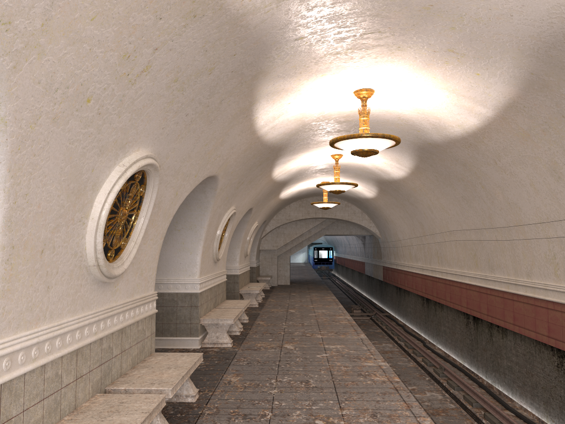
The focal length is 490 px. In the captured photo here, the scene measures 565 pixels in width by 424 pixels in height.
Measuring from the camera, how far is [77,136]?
10.5 feet

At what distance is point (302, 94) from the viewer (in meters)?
6.61

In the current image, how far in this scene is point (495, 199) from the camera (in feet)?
27.9

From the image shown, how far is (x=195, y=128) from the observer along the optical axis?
519 cm

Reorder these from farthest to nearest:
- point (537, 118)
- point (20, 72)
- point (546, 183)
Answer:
point (546, 183), point (537, 118), point (20, 72)

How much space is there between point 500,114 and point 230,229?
22.5ft

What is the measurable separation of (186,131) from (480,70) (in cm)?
340

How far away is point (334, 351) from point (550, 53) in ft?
18.5

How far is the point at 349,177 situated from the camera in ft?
49.8

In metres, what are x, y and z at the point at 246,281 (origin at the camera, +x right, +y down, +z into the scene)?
(-1.24, 2.40, 16.99)

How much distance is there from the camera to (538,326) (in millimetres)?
7780

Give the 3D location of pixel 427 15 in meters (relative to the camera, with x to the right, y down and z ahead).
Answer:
(1.40, -1.89, 4.71)

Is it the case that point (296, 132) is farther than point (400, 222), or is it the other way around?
point (400, 222)

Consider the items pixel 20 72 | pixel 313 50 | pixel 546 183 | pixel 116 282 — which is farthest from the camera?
pixel 546 183

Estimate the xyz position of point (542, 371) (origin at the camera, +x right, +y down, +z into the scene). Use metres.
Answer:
(4.18, 2.57, 7.88)

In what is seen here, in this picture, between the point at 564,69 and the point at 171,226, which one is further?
the point at 171,226

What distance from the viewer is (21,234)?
9.76ft

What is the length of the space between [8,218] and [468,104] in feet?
18.9

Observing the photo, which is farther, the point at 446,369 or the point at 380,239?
the point at 380,239

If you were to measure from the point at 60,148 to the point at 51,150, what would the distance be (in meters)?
0.10

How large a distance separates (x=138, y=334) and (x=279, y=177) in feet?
25.4

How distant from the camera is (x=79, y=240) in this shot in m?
3.77

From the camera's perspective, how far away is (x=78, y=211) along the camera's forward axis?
362cm
